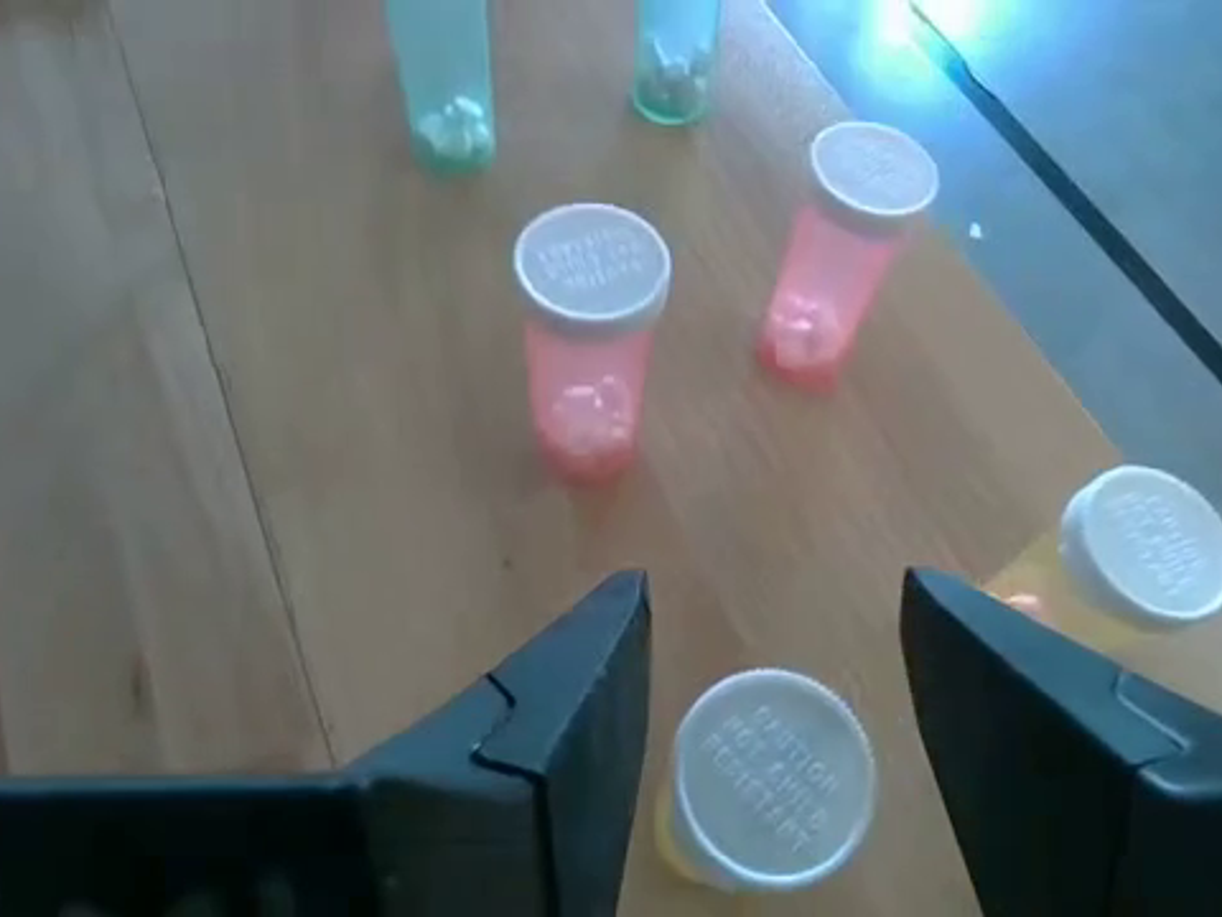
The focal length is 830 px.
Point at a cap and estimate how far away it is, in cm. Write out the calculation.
Pixel: (1149, 556)
Edges: (1086, 487), (1212, 613)
Span in pixels = √((1212 - 1086)² + (613 - 487)²) = 178 px
Physical span ≈ 2.6 cm
Distance = focal length × physical span / span in pixels = 830 × 2.6 / 178 = 12.1 cm
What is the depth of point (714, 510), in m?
0.194
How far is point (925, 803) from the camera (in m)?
0.167
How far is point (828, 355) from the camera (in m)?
0.202
